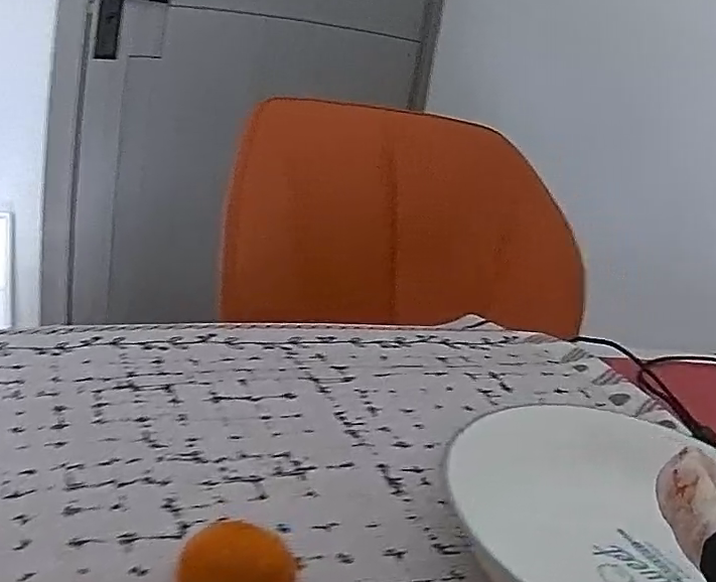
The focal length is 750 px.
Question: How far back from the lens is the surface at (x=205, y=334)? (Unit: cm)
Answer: 51 centimetres

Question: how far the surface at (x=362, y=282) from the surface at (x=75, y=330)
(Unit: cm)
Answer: 41 centimetres

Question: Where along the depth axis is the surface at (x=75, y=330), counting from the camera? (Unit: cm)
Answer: 48 centimetres

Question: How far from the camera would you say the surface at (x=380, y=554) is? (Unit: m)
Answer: 0.31 metres

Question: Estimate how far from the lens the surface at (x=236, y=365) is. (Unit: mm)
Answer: 474 millimetres

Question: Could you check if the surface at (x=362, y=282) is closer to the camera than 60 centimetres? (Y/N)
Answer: N

